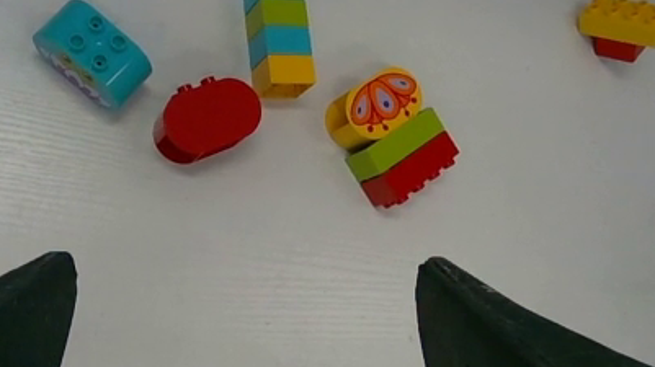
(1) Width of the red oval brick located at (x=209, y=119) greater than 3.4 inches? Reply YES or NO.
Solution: NO.
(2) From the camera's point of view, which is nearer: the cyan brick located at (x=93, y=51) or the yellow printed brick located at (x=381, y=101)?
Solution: The cyan brick.
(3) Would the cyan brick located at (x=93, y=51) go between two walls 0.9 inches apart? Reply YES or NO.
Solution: NO.
